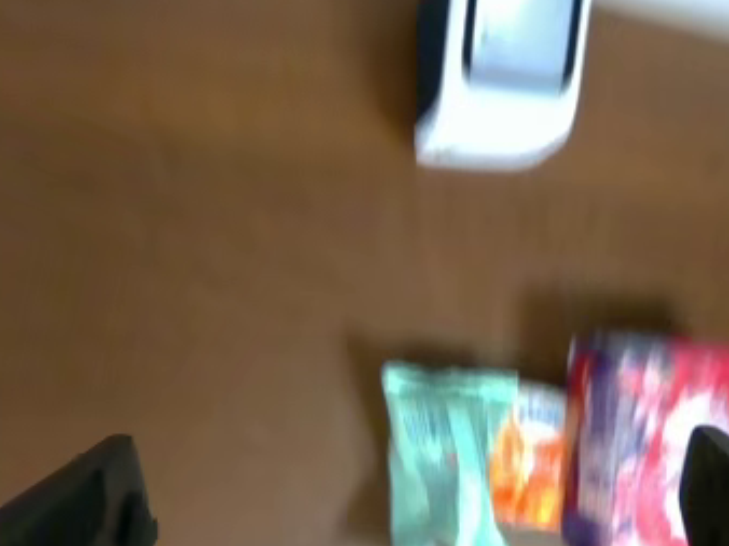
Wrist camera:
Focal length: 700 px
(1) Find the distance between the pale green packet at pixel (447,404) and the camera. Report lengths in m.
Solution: 0.38 m
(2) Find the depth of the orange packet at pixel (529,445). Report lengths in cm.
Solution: 39 cm
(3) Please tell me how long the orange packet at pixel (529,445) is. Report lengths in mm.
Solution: 78 mm
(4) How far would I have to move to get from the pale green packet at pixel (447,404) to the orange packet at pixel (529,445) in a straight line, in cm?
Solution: 5 cm
